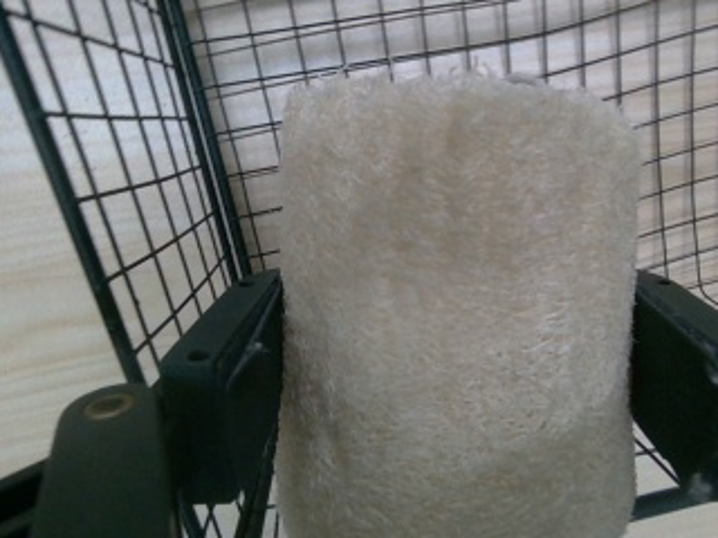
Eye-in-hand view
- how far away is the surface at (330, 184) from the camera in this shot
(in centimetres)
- Approximately 7.3 centimetres.
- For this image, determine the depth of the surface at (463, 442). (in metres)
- Approximately 0.071 metres.
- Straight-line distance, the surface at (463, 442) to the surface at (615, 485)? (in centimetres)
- Approximately 3.0 centimetres.
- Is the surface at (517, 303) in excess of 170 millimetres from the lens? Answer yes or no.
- No.
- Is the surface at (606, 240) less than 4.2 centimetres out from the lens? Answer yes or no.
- No.
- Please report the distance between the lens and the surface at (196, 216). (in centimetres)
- Approximately 16.0 centimetres.
